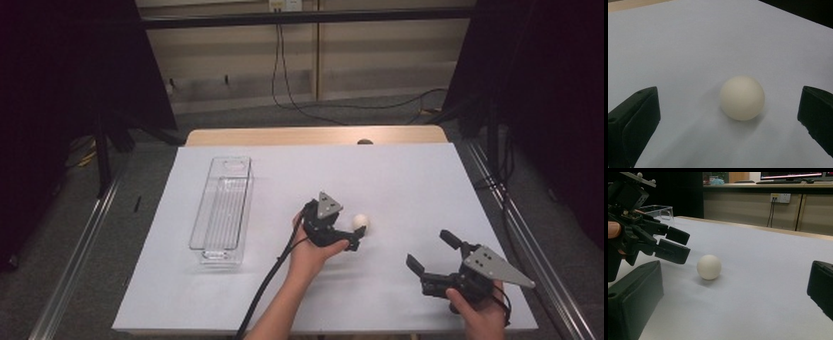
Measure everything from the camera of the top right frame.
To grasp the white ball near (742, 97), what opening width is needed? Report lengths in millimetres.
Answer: about 38 millimetres
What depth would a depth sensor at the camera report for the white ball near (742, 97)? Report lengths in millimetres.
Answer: about 122 millimetres
